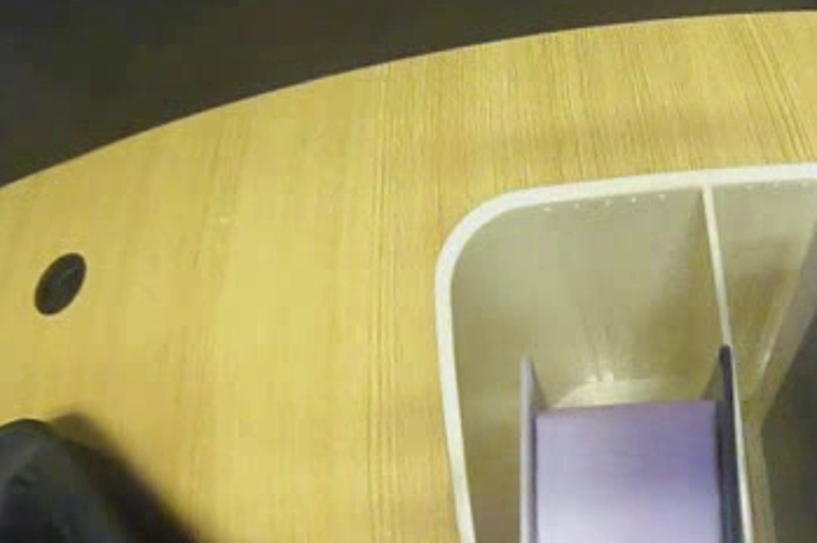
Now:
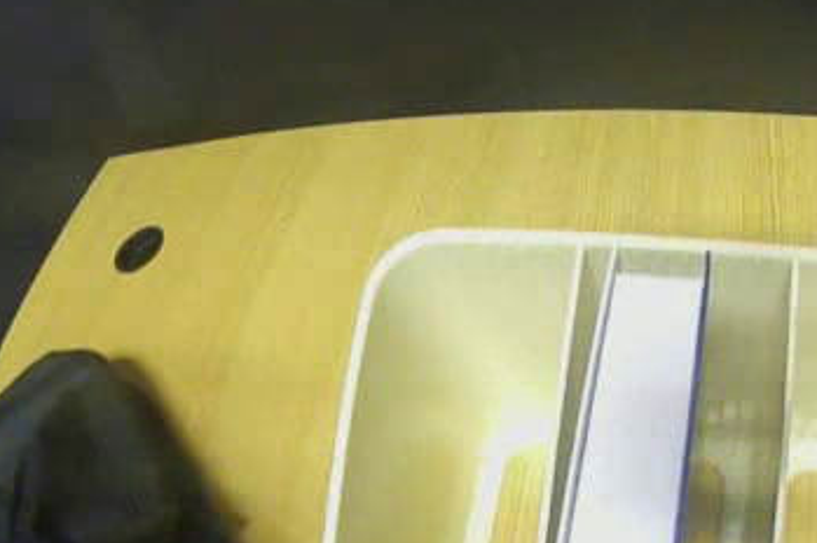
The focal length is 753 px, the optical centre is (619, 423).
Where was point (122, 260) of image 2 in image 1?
[44, 301]
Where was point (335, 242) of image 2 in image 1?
[294, 227]
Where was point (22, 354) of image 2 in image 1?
out of view
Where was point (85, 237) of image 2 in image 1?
out of view
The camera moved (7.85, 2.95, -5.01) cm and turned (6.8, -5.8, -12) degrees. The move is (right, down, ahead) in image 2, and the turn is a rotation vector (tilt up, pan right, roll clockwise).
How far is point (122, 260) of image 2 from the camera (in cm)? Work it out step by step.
Match in image 1: (44, 301)
Lens distortion: too large to triangulate
Depth by eye ≈ 56.7 cm
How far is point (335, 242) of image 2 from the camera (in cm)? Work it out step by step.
Match in image 1: (294, 227)
Lens distortion: too large to triangulate
Depth by eye ≈ 53.0 cm
